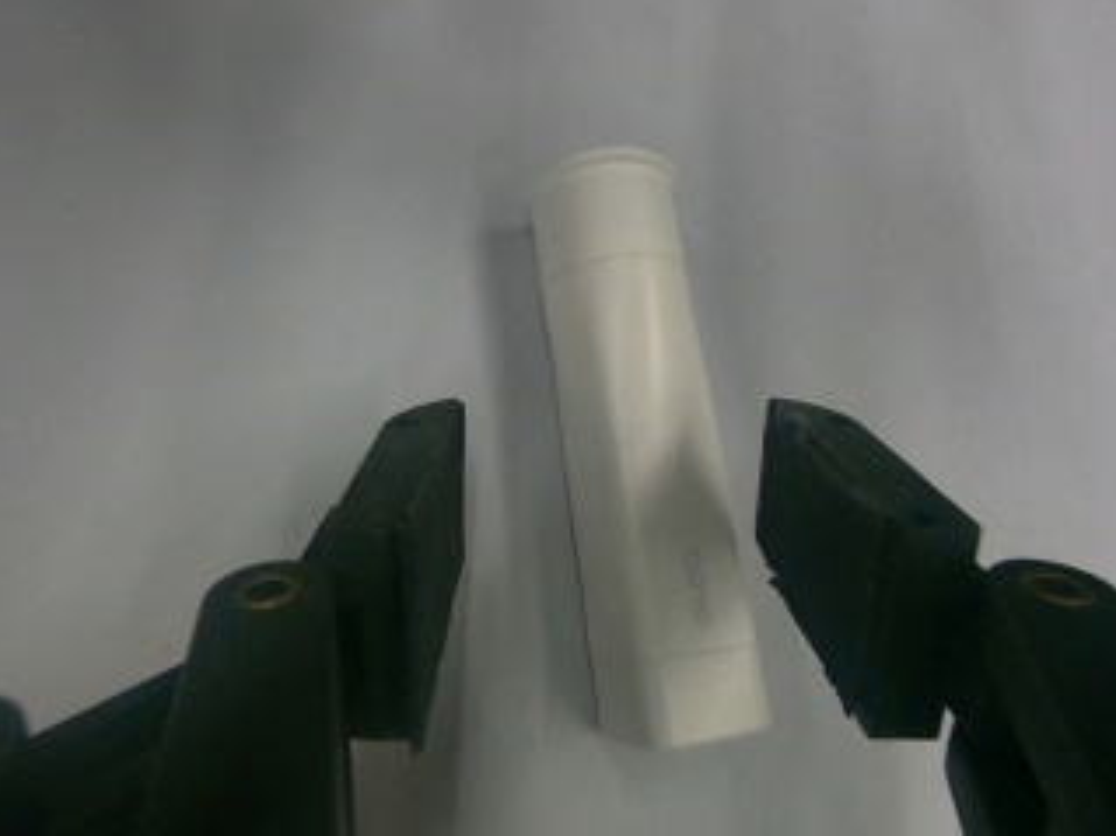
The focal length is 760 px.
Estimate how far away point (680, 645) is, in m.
0.11
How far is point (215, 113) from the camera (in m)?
0.13
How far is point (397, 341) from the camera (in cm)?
12.9
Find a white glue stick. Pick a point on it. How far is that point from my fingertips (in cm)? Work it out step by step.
Where the fingertips would meet: pixel (604, 459), depth: about 11.2 cm
White glue stick: pixel (673, 638), depth: about 10.6 cm
Ahead = object depth - fingertip depth = 10.6 - 11.2 = -0.6 cm
Right of the fingertips: about 0.9 cm
Down from the fingertips: about 2.5 cm
Straight-line distance = sqrt(ahead^2 + right^2 + down^2) = sqrt((-0.6)^2 + 0.9^2 + 2.5^2) = 2.7 cm
